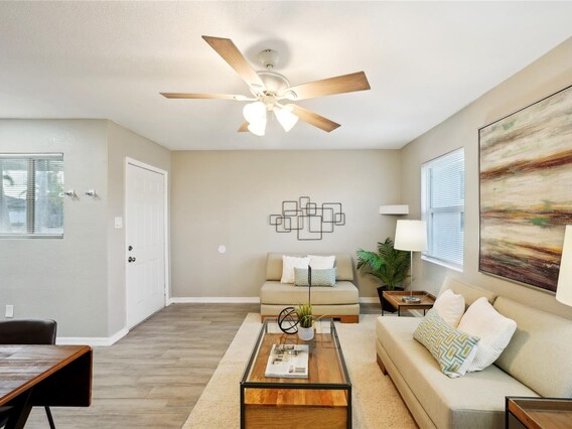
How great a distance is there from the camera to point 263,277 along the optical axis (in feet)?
15.6

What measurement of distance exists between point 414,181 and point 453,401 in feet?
10.5

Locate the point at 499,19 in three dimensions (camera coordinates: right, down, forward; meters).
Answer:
(1.17, -1.06, 1.50)

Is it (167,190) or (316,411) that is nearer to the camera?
(316,411)

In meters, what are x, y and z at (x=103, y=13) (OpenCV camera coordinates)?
(-0.97, -1.07, 1.56)

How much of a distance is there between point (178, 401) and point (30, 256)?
2.49 meters

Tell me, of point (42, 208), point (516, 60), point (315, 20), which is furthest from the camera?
point (42, 208)

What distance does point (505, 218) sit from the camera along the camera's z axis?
2153 millimetres

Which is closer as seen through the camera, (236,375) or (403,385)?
(403,385)

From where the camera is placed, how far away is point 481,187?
8.06ft

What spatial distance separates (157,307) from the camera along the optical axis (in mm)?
4447

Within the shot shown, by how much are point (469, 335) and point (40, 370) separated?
7.64ft

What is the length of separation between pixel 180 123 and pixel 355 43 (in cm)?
234

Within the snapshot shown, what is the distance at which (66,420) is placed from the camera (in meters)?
2.11

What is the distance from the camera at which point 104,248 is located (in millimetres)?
3287

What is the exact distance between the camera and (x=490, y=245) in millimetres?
2330

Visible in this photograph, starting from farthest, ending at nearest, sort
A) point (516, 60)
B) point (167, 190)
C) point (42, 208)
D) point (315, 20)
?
point (167, 190) > point (42, 208) > point (516, 60) > point (315, 20)

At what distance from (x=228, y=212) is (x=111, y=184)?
1.82 metres

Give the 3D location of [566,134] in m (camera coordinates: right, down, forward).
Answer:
(1.68, -0.48, 1.63)

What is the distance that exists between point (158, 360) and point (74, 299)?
49.7 inches

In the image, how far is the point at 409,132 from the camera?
12.1ft

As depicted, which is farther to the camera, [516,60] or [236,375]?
[236,375]

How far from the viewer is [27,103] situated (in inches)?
113
